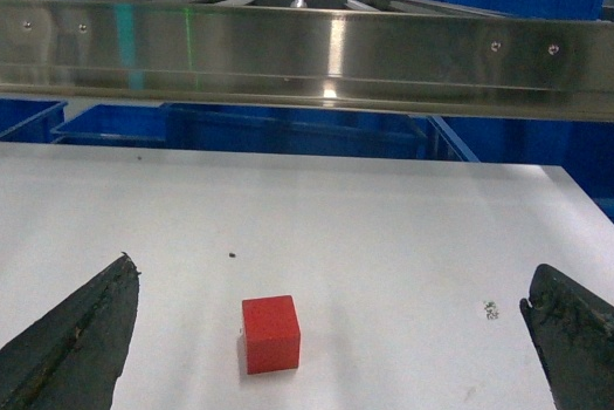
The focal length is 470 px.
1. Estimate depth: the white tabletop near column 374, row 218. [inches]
18.5 in.
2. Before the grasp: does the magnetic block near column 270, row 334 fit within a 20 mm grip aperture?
No.
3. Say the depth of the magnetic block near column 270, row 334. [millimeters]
299 mm.
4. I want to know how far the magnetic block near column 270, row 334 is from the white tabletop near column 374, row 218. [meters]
0.205 m.
